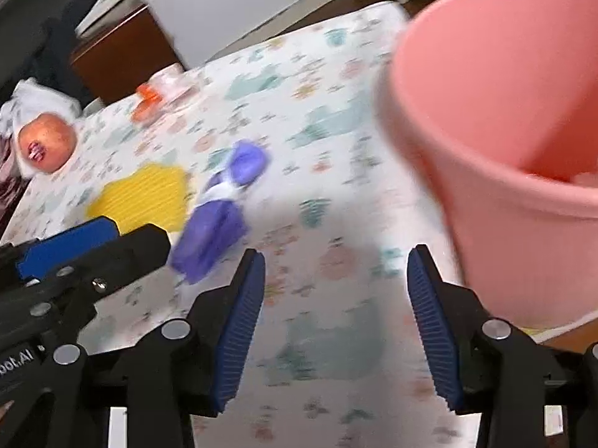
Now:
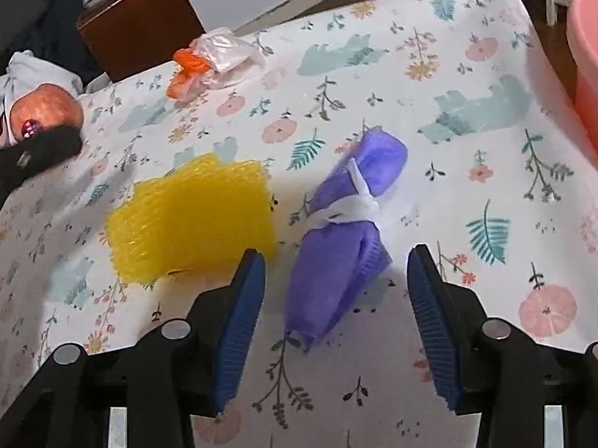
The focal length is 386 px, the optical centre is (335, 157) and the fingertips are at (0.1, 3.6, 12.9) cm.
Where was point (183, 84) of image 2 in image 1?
[144, 111]
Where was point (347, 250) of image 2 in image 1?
[209, 220]
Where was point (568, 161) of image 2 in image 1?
[380, 154]
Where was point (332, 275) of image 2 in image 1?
[196, 236]
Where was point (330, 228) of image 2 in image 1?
[201, 206]
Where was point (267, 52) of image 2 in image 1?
[208, 81]
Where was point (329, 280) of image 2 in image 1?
[194, 240]
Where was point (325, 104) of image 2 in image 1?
[237, 121]
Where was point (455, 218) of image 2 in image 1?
[295, 199]
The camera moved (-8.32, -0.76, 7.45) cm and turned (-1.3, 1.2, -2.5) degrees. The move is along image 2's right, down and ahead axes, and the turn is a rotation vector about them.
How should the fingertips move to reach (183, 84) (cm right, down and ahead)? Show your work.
In image 1: (144, 111)
Lens distortion: too large to triangulate
Depth by eye ≈ 27.1 cm
Right of the camera ≈ -11.5 cm
Down from the camera ≈ -5.5 cm
Offset = (right, down, depth) - fingertips = (-11.5, -5.5, 27.1) - (0.1, 3.6, 12.9) = (-11.6, -9.1, 14.2) cm
Is that point where the fingertips would close? no
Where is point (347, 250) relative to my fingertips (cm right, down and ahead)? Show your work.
In image 1: (209, 220)
Lens distortion: small
With the camera's turn undone = (209, 220) rotated by (1.3, -1.2, 2.5) degrees = (198, 206)
Parallax in x = 198 - 347 = -149 px
Pixels from centre = 198 - 335 = -137 px
Depth = (focal length · move right - pixels from centre · move ahead) / parallax = (386 · (-8.32) - (-137) · 7.45) / (-149) = (-3211.52 - (-1020.65)) / (-149) = -2190.87 / (-149) = 14.7 cm
Right of the camera = (x - centre x) · depth / focal length = (347 - 335) · 14.7 / 386 = 0.5 cm
Down from the camera = (y - centre y) · depth / focal length = (250 - 157) · 14.7 / 386 = 3.5 cm
Offset = (right, down, depth) - fingertips = (0.5, 3.5, 14.7) - (0.1, 3.6, 12.9) = (0.4, -0.1, 1.8) cm
Is that point where the fingertips would close? no
